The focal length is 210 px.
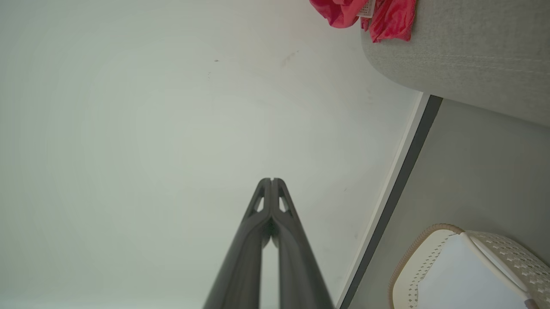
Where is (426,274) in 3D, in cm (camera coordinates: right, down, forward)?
(36.5, 25.1, 48.9)

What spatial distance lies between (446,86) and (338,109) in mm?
332

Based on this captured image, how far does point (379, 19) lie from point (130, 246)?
3.039 feet

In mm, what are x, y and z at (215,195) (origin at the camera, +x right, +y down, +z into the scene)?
(-188, 75, 656)

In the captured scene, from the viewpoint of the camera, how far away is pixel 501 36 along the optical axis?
0.14m

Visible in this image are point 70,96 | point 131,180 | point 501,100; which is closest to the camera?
point 501,100

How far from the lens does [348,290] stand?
0.93m

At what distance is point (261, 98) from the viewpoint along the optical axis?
1.737ft

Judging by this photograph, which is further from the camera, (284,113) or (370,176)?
(370,176)

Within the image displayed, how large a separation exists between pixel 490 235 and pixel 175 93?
73.2cm

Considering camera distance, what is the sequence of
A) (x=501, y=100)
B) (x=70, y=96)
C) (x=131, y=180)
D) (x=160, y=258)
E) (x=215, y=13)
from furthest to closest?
(x=160, y=258) → (x=131, y=180) → (x=70, y=96) → (x=215, y=13) → (x=501, y=100)

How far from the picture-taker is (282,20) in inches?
17.90

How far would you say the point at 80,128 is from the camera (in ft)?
1.74

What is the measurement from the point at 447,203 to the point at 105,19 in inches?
36.20

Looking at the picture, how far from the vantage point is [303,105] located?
545mm

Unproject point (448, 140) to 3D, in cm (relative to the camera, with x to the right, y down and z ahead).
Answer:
(45.7, -8.1, 53.8)

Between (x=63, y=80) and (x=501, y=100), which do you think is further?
(x=63, y=80)

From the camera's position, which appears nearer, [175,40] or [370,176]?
[175,40]

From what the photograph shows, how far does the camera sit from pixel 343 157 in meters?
0.63

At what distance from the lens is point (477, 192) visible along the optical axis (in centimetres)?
45.8

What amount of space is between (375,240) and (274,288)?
0.45m

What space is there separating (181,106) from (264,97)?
20.9 centimetres

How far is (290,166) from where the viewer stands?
0.63 metres
